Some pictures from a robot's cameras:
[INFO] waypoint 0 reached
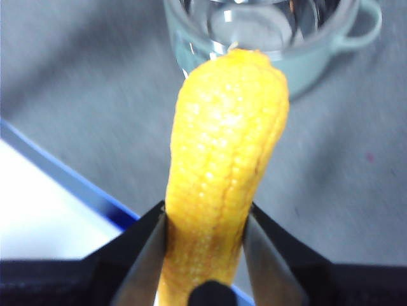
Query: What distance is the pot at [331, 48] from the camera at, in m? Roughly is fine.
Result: roughly 0.35 m
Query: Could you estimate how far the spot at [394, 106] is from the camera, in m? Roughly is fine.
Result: roughly 0.44 m
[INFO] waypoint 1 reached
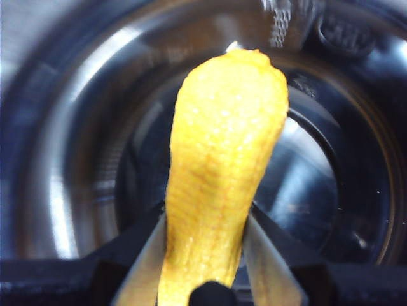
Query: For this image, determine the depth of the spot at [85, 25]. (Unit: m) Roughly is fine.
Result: roughly 0.13 m
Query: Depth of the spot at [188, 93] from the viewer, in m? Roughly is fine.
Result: roughly 0.10 m
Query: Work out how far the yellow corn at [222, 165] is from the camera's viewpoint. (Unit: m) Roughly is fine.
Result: roughly 0.10 m
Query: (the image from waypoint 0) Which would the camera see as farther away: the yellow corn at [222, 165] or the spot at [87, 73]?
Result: the spot at [87, 73]
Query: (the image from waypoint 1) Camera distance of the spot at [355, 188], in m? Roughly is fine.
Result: roughly 0.20 m
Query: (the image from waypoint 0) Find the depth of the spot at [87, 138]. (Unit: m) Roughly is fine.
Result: roughly 0.44 m
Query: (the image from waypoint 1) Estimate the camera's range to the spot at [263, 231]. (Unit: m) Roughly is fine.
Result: roughly 0.10 m
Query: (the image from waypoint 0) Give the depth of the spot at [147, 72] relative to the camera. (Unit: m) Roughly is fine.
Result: roughly 0.47 m
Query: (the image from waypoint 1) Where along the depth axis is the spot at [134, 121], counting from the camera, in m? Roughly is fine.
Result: roughly 0.18 m
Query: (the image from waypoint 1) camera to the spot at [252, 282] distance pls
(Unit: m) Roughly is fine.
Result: roughly 0.10 m
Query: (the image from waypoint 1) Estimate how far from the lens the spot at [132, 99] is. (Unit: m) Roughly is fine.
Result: roughly 0.17 m
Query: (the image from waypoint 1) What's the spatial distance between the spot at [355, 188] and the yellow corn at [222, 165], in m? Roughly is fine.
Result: roughly 0.14 m
